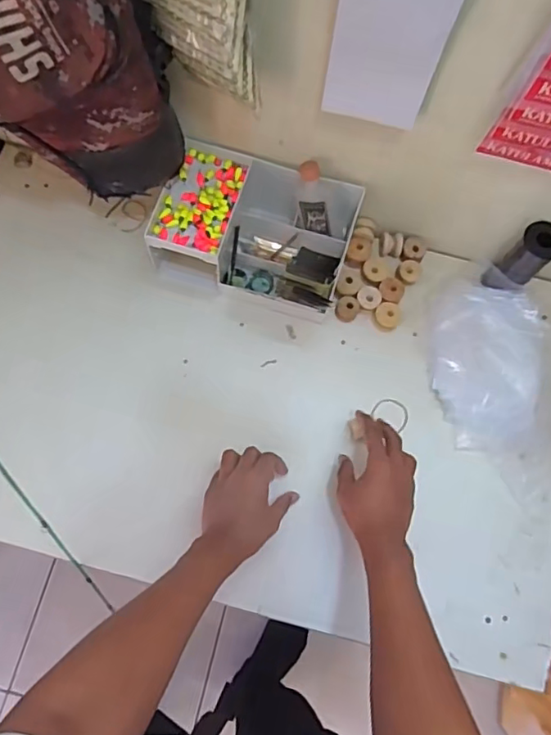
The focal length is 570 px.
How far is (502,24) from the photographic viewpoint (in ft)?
1.496

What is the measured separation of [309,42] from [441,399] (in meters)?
0.420

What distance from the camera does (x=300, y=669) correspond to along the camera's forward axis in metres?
1.185

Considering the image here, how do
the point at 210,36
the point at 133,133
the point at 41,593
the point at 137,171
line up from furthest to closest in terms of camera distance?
the point at 41,593, the point at 137,171, the point at 133,133, the point at 210,36

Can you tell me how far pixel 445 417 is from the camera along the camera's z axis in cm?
69.7

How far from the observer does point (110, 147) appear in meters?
0.569

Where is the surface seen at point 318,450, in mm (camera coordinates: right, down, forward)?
(52, 100, 686)

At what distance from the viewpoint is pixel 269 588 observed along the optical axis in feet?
2.078

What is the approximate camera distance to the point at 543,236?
654 millimetres

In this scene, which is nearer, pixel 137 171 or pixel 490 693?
pixel 137 171

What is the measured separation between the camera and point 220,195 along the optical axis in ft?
2.218

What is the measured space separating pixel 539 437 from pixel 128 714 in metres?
0.547

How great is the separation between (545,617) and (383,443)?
0.268m

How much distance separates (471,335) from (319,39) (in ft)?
1.236

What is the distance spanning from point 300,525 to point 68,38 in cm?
53.0

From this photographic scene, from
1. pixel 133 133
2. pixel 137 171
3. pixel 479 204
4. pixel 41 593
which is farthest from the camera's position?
pixel 41 593

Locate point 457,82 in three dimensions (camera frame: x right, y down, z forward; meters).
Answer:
(0.167, -0.262, 0.521)

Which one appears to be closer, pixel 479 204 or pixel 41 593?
pixel 479 204

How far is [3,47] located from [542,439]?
68.0 centimetres

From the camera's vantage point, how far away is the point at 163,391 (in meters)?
0.736

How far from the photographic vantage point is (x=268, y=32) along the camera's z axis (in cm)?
52.0

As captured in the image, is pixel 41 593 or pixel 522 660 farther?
pixel 41 593

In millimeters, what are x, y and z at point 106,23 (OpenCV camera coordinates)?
(-132, -267, 433)
